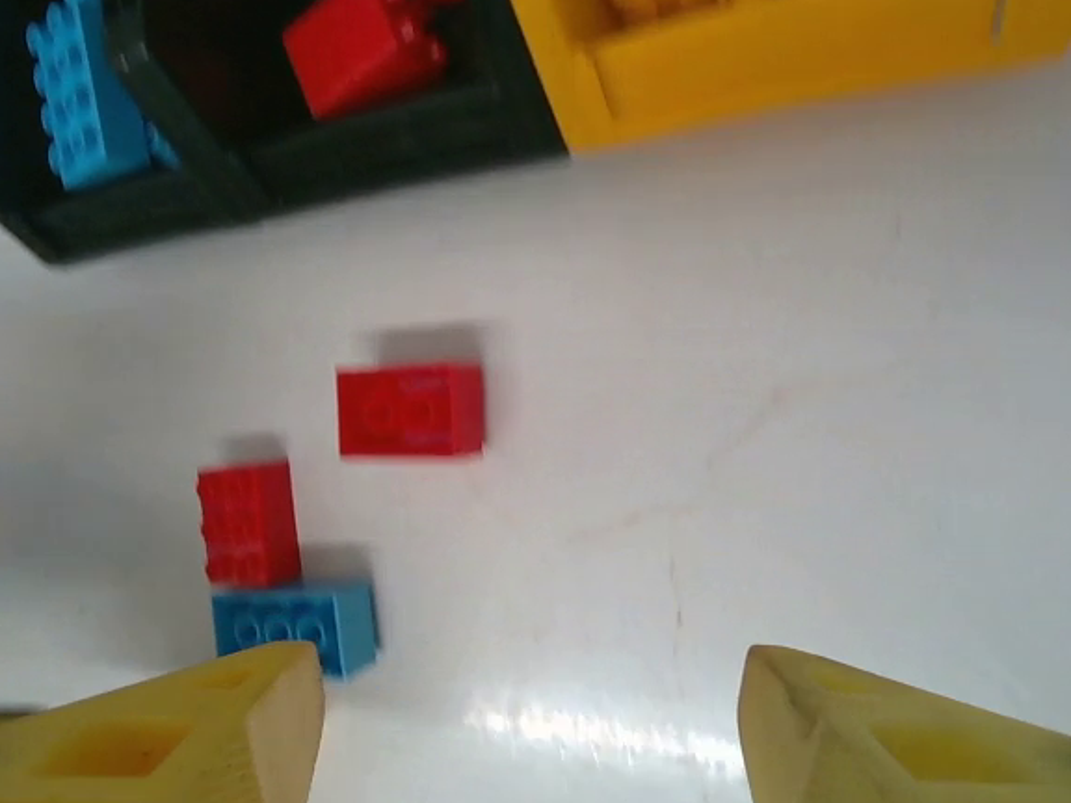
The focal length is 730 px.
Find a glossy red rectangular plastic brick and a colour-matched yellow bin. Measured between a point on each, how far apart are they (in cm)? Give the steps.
Glossy red rectangular plastic brick: pixel (250, 515), depth ≈ 28.2 cm
Colour-matched yellow bin: pixel (781, 38), depth ≈ 17.5 cm
Gap across the image ≈ 21.2 cm
Depth gap = 28.2 - 17.5 = 10.7 cm
Straight-line distance = √(gap across the image² + depth gap²) = √(21.2² + 10.7²) = 23.7 cm
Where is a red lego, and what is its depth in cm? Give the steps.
Position in the image: (406, 409)
Edges: (339, 410), (484, 410)
Span in pixels = 484 - 339 = 145 px
True span ≈ 5.1 cm
Depth = focal length × true span / span in pixels = 730 × 5.1 / 145 = 25.7 cm
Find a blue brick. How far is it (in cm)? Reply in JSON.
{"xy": [331, 614], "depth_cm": 26.6}
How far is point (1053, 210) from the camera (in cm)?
18.5
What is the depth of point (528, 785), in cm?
25.6
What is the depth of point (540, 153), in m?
0.212
